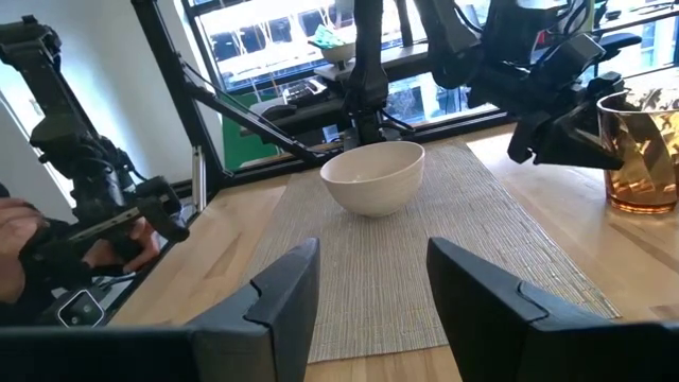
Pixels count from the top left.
**Question:** State the position of the cup relative to the fingertips of the gripper as x, y, z values in centimeters, with the camera axes being x right, y down, z forward.
**Answer:** (29.2, -3.7, 22.6)

